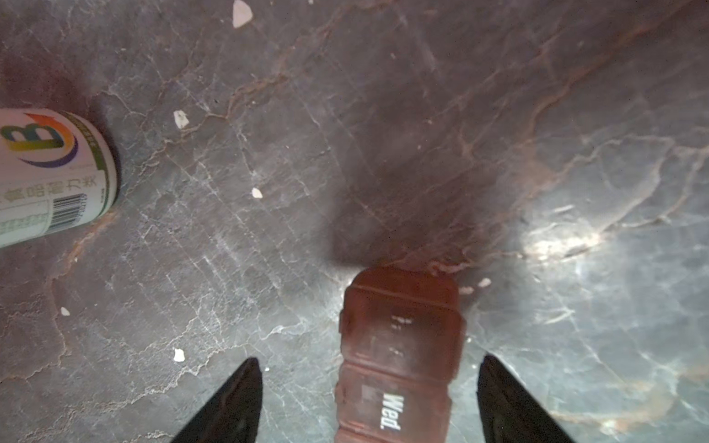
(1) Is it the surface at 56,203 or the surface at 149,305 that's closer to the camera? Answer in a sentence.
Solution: In the depth comparison of the surface at 56,203 and the surface at 149,305, the closer one is the surface at 56,203.
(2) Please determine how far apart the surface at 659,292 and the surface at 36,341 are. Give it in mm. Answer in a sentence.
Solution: The surface at 659,292 and the surface at 36,341 sit about 321 mm from each other.
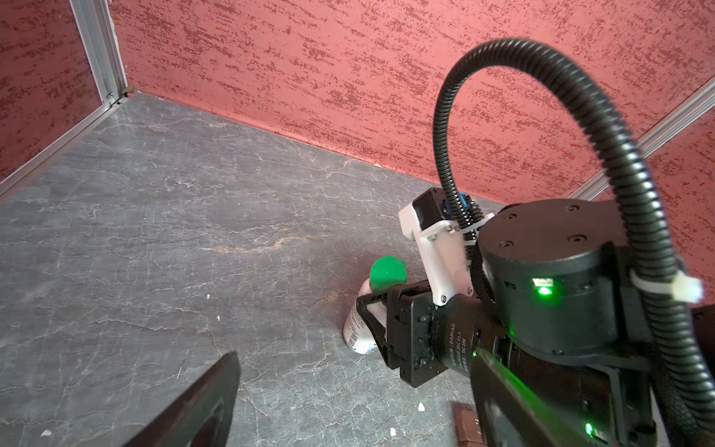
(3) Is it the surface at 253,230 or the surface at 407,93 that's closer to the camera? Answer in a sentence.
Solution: In the depth comparison of the surface at 253,230 and the surface at 407,93, the closer one is the surface at 253,230.
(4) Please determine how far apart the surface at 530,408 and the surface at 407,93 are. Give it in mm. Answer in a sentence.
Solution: The surface at 530,408 and the surface at 407,93 sit about 564 mm from each other.
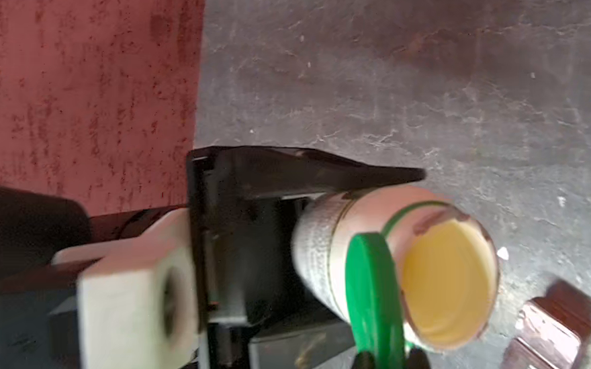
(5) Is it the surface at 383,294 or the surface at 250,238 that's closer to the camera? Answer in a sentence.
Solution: In the depth comparison of the surface at 383,294 and the surface at 250,238, the closer one is the surface at 383,294.
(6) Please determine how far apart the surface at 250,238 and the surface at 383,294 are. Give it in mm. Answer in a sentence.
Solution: The surface at 250,238 and the surface at 383,294 sit about 122 mm from each other.
